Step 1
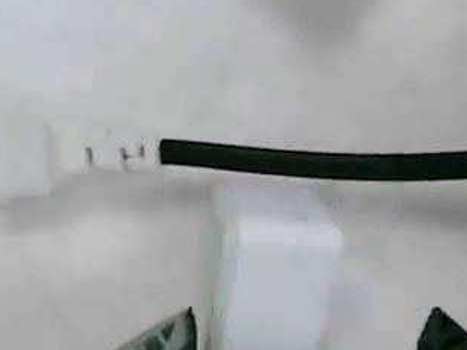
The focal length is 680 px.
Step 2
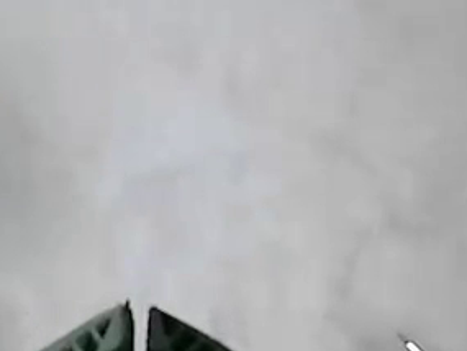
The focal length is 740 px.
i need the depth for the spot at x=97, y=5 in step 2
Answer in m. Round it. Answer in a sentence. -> I'd say 0.14 m.
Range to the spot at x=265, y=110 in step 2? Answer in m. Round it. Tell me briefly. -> Roughly 0.15 m from the viewpoint.
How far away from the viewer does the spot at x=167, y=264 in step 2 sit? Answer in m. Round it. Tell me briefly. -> Roughly 0.15 m.
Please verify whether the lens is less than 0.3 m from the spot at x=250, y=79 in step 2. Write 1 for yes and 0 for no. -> 1
